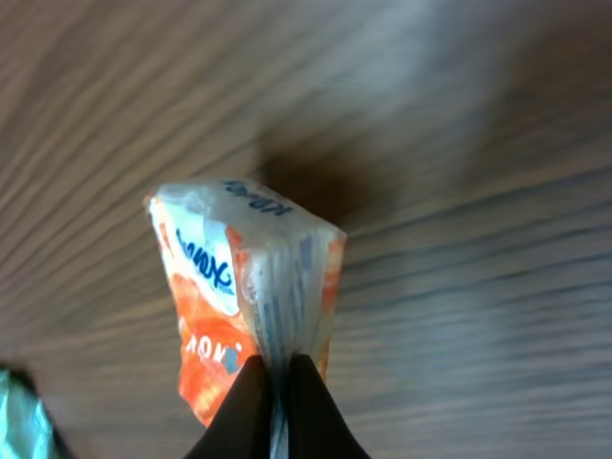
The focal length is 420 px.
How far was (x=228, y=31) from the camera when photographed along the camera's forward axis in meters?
0.137

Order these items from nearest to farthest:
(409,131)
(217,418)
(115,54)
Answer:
(217,418) → (409,131) → (115,54)

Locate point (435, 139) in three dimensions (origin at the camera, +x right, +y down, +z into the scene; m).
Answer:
(0.040, -0.028, 0.131)

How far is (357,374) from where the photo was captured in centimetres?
18.2

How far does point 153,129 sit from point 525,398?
17.7cm

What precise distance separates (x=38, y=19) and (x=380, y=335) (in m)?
0.189

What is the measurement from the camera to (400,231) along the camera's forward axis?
5.80 inches

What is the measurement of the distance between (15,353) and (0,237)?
0.340 feet

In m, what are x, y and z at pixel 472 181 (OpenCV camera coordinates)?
(0.052, -0.015, 0.133)

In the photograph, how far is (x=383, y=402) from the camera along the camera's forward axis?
0.602 feet

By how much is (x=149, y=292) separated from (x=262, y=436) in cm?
15.3

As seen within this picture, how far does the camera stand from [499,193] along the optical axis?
0.132 metres

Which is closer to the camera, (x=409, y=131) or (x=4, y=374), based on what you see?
(x=409, y=131)

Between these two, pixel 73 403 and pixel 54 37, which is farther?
pixel 73 403

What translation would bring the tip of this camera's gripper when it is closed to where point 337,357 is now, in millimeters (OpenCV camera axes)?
(20, 21, 87)

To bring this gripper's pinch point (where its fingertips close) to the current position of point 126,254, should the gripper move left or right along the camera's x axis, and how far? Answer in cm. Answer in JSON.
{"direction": "left", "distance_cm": 8.2}

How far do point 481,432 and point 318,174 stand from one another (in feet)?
0.410

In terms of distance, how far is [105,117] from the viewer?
0.554ft

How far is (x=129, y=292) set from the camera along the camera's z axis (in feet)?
0.690

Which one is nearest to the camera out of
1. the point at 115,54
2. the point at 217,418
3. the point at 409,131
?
the point at 217,418

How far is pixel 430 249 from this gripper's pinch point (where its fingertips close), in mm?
77

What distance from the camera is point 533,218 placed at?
0.132 meters

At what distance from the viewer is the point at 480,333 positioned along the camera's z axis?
15.4 cm

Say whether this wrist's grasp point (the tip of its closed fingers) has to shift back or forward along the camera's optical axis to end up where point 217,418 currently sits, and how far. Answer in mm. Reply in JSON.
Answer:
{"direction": "back", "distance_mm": 30}

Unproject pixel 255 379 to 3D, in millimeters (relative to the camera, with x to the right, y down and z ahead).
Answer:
(-10, 29, 78)

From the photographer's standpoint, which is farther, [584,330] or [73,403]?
[73,403]

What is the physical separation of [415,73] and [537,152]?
0.042m
